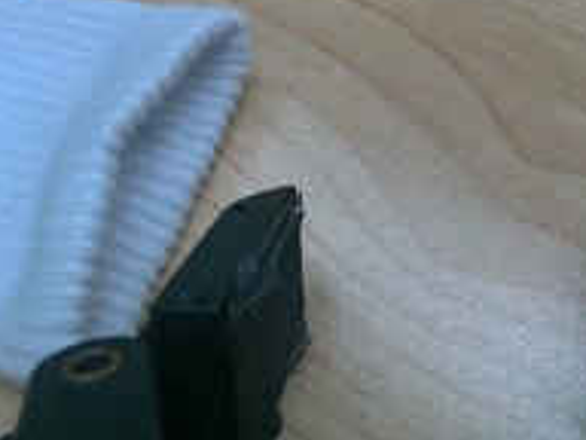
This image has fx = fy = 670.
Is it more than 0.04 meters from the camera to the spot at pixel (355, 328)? Yes
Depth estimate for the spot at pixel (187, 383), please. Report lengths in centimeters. 7.0 centimeters
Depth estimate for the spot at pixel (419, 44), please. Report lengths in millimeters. 129 millimeters
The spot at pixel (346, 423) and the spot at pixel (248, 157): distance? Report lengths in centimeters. 5.1 centimeters
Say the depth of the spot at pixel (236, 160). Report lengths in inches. 5.0 inches
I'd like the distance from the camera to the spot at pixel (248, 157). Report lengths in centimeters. 12.6 centimeters
